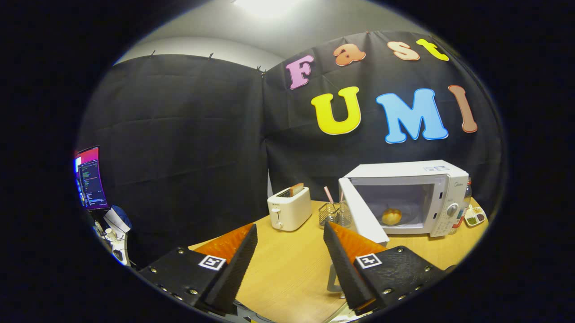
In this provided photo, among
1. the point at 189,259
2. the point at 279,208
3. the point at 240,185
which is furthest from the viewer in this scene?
the point at 240,185

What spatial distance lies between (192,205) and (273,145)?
0.732 metres

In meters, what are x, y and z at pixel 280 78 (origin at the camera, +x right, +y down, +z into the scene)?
(-0.060, -0.781, 1.025)

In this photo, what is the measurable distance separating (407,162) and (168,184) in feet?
3.878

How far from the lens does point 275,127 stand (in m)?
1.066

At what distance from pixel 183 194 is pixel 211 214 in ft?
0.738

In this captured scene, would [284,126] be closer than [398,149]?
No

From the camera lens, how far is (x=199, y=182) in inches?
29.34

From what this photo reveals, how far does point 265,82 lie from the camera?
1.114 metres

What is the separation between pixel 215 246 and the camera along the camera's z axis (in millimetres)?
86

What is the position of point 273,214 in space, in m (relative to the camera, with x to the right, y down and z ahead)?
(-0.055, 0.233, 0.530)

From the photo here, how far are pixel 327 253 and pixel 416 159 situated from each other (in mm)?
621

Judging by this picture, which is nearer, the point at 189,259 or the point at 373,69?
the point at 189,259

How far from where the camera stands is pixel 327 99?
2.652 feet

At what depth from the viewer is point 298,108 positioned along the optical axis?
0.950 metres

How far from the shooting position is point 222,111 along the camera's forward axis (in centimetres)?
87.3

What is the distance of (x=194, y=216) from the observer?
68.9 cm
